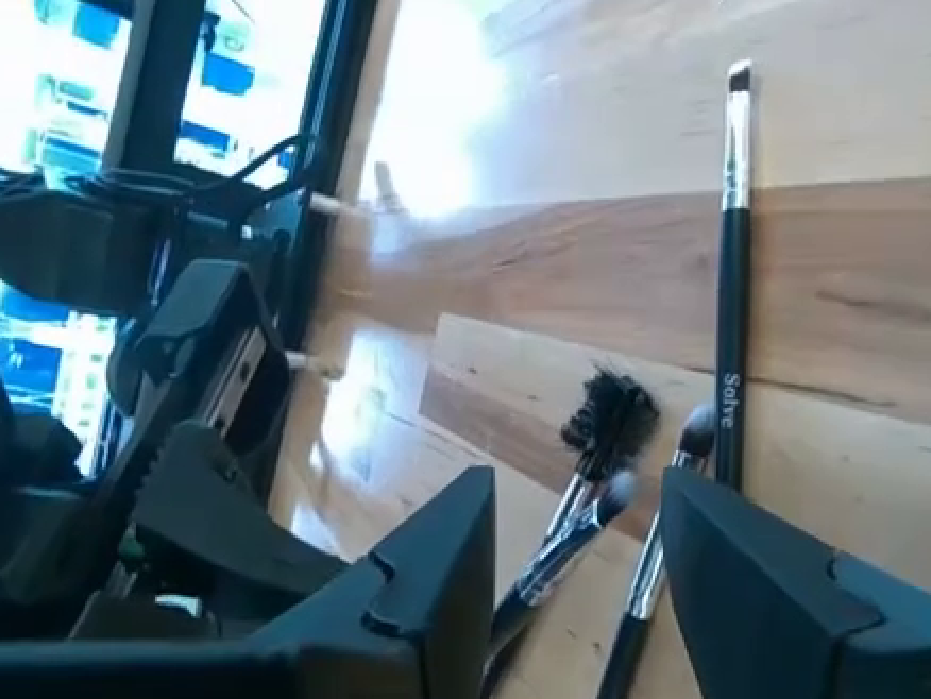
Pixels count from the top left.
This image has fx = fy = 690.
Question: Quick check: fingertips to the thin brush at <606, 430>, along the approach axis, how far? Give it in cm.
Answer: About 6.9 cm.

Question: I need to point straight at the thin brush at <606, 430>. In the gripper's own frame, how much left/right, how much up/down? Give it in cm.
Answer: Right 1.1 cm and down 2.1 cm.

